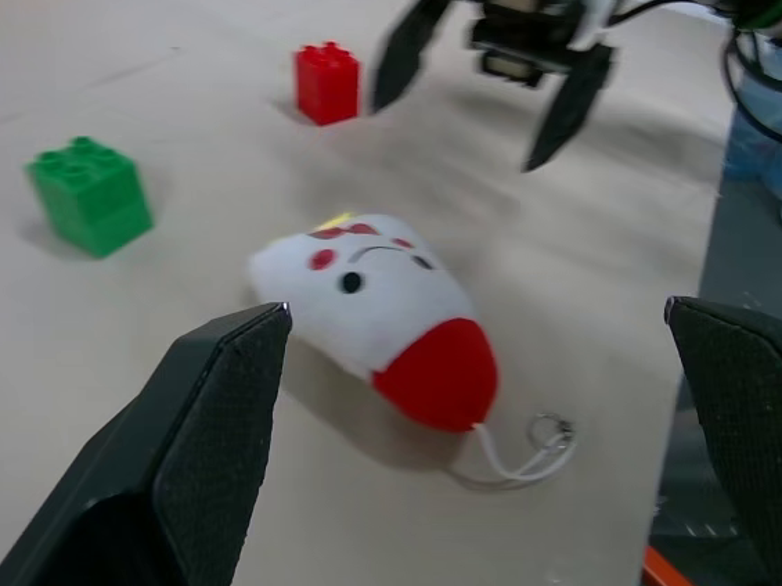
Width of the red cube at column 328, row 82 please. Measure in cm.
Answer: The red cube at column 328, row 82: about 4.1 centimetres.
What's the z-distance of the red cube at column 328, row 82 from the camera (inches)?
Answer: It's about 13.1 inches away.
